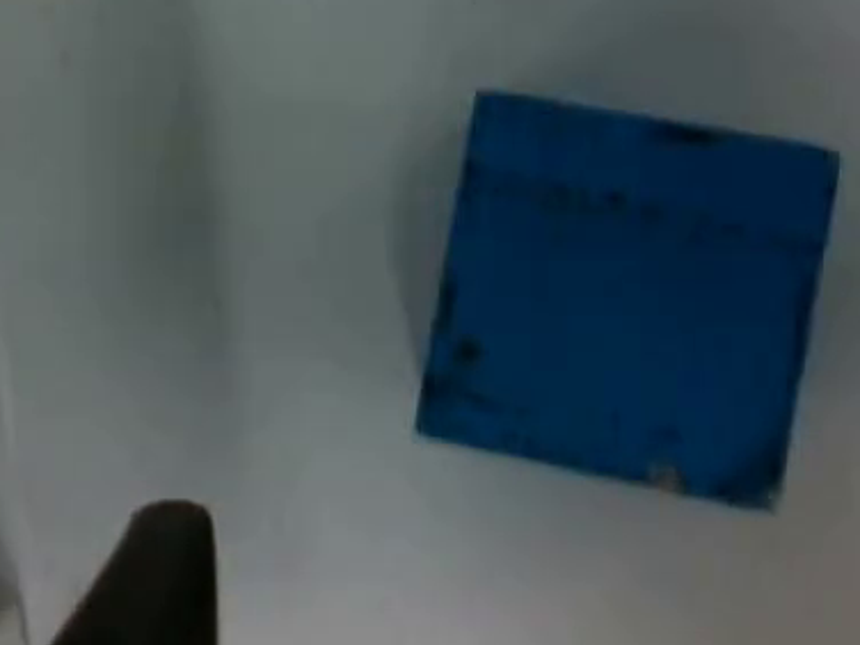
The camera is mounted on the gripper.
### What's the actual width across the blue block located at (625, 300)?
1: 2.5 cm
2: 5.0 cm
2: 5.0 cm

